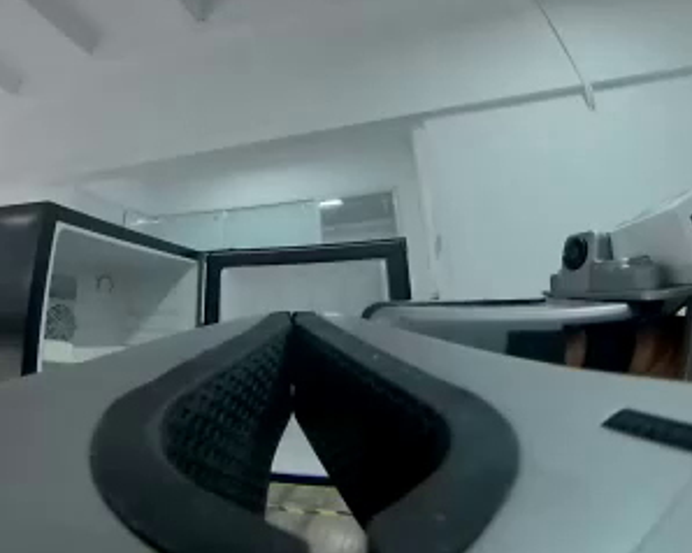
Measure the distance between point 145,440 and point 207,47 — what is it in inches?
125.57

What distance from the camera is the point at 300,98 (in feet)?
7.407

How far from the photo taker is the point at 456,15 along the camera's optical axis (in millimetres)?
2084

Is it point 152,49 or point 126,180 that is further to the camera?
point 126,180

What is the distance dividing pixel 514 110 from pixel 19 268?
2643 mm

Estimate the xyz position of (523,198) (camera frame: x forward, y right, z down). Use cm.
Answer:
(221.3, 117.4, -44.5)

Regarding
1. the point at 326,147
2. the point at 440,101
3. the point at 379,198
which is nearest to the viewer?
the point at 440,101

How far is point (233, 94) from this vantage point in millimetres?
2336

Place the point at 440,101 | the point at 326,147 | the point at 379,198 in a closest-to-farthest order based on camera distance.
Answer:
1. the point at 440,101
2. the point at 326,147
3. the point at 379,198

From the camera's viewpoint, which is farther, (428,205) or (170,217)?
(170,217)

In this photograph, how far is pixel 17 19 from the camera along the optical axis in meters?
1.745

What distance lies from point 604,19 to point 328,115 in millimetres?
2324

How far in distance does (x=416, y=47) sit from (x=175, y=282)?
2.297 meters

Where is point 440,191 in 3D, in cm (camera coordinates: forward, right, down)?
(227.8, 63.0, -53.0)

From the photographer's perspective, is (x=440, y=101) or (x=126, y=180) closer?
(x=440, y=101)

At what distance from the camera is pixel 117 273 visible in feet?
2.494

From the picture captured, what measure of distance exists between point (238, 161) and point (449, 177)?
1653mm

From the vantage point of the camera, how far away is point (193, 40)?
236.7 cm

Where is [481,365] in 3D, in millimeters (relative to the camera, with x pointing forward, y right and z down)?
(85, 31, 22)

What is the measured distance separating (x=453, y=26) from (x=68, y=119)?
371.7 cm

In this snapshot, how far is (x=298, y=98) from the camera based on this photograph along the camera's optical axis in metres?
2.261

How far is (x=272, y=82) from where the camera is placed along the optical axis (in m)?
2.285

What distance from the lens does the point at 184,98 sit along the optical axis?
94.63 inches
